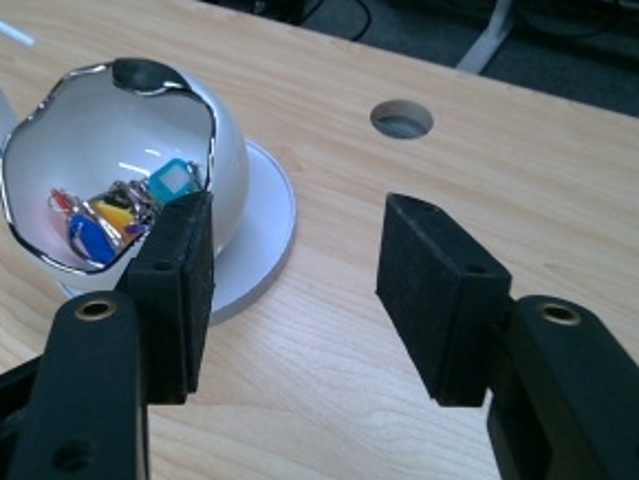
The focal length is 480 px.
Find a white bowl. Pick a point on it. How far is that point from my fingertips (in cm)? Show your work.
Where the fingertips would meet: at (297, 243), depth ~ 11.2 cm
White bowl: at (128, 115), depth ~ 30.0 cm
Forward = object depth - fingertip depth = 30.0 - 11.2 = 18.8 cm
Right of the fingertips ~ -9.1 cm
Down from the fingertips ~ -6.9 cm
Distance = sqrt(forward**2 + right**2 + down**2) = sqrt(18.8**2 + (-9.1)**2 + (-6.9)**2) = 22.0 cm
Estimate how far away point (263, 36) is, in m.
0.477
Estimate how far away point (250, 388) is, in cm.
26.0
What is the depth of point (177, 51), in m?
0.468
